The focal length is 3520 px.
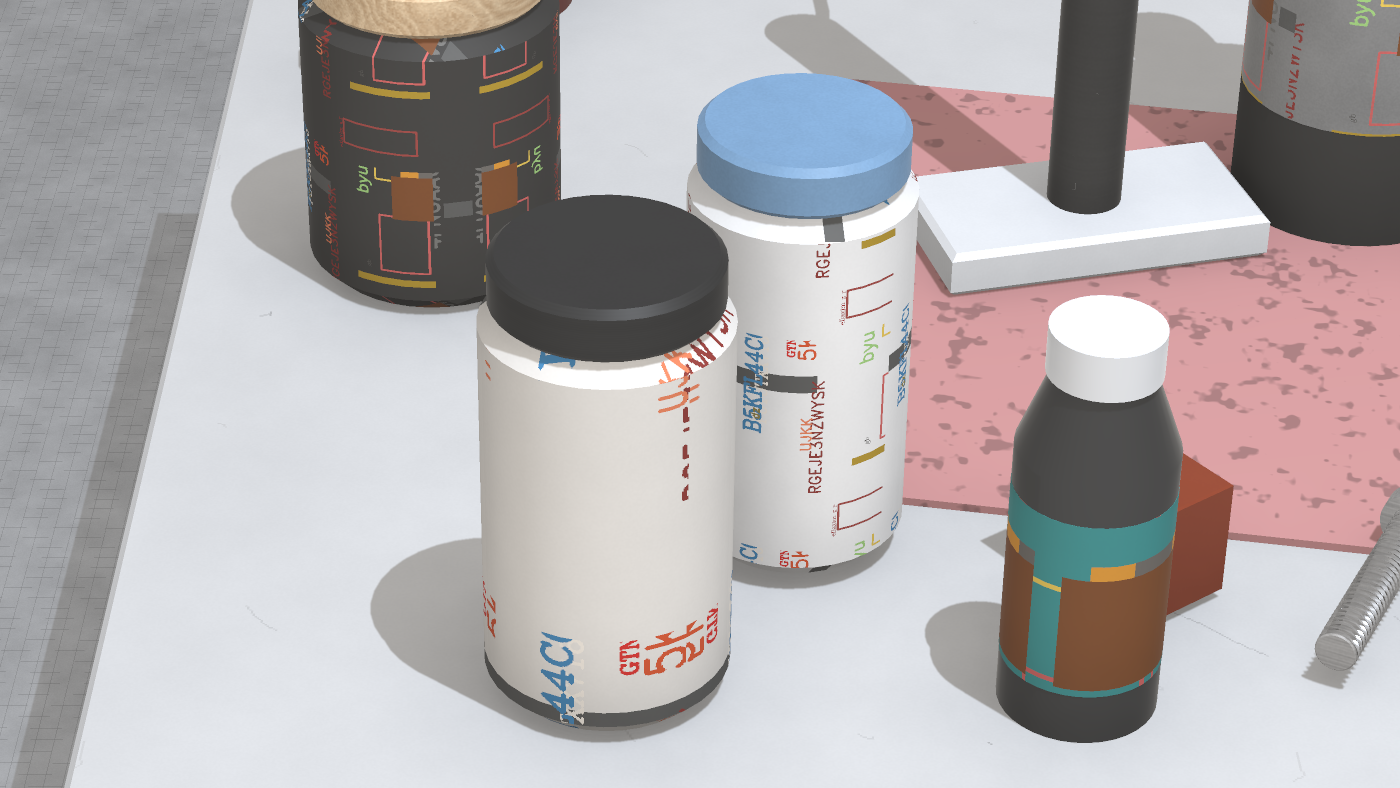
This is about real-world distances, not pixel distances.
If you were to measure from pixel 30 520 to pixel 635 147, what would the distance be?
1.183m

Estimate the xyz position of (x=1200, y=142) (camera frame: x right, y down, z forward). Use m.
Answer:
(0.165, -0.083, 1.159)

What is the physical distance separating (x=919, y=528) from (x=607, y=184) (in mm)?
218

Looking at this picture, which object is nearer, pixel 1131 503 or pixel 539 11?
pixel 1131 503

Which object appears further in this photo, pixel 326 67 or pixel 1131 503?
pixel 326 67

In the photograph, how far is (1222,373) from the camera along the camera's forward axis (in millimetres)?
1067

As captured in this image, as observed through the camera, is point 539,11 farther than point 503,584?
Yes

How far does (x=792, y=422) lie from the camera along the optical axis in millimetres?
943

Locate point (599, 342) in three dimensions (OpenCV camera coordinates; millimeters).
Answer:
(-24, -12, 852)

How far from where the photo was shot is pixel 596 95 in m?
1.218

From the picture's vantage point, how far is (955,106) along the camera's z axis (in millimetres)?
1209

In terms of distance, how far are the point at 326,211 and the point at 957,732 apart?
0.945ft

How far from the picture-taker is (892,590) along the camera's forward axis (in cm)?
97.5

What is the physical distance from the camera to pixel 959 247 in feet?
3.605

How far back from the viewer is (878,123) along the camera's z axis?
0.927 m

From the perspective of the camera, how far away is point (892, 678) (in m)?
0.941

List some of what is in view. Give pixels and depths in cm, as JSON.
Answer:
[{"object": "bottle", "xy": [1091, 527], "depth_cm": 88.2}]

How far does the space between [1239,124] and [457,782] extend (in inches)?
15.38
